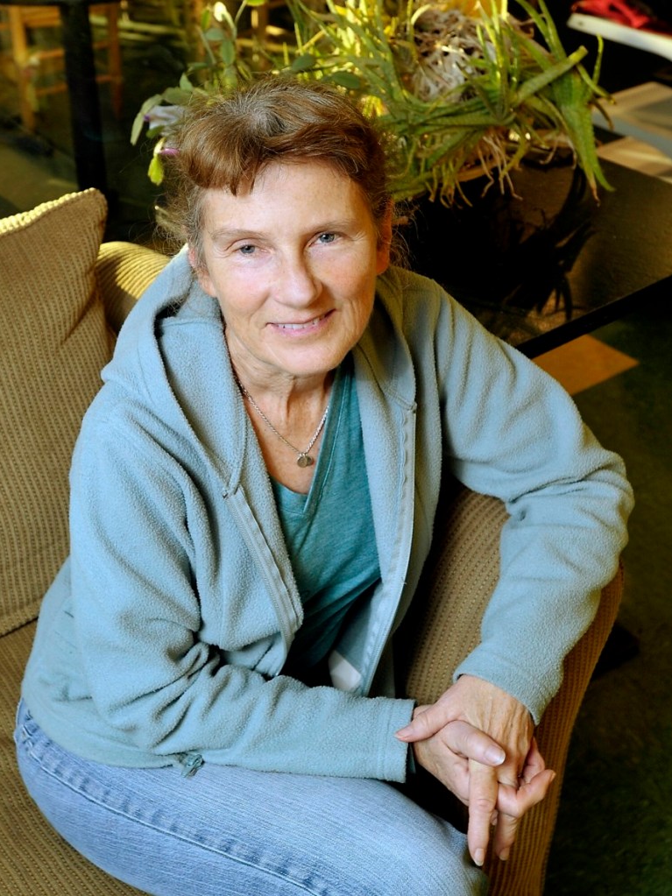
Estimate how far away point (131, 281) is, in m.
1.623
